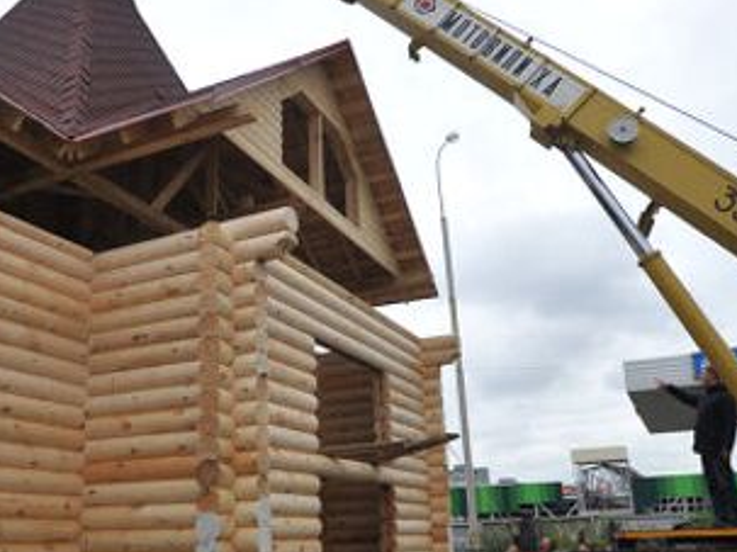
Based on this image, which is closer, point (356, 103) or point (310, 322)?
point (310, 322)

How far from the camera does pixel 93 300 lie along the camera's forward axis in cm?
832

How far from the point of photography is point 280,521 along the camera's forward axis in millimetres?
7944

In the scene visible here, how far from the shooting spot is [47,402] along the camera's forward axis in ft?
24.7

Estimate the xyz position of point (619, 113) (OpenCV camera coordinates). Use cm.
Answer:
(312, -205, 1118)

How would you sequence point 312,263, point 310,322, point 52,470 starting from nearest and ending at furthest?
point 52,470, point 310,322, point 312,263

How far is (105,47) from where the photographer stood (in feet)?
37.4

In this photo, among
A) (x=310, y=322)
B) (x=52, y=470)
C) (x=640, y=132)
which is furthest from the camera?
(x=640, y=132)

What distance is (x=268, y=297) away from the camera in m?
8.30

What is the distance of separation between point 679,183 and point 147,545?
758 cm

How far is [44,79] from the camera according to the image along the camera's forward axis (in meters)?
10.2

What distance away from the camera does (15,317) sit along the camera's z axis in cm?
731

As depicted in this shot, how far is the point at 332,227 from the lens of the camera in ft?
38.0

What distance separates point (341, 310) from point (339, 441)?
9.95 feet

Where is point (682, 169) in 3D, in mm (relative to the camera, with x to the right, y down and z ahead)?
(3756, -1284, 10775)

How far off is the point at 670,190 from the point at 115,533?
7642 millimetres

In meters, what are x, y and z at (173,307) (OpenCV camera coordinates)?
(-1.90, 0.31, 7.87)

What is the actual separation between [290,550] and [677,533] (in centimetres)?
444

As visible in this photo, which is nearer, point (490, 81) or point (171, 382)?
point (171, 382)

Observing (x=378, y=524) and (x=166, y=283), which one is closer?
(x=166, y=283)

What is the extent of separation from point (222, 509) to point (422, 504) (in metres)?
5.26

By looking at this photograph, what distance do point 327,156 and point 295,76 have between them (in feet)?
7.35

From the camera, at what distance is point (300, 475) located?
8.50 m
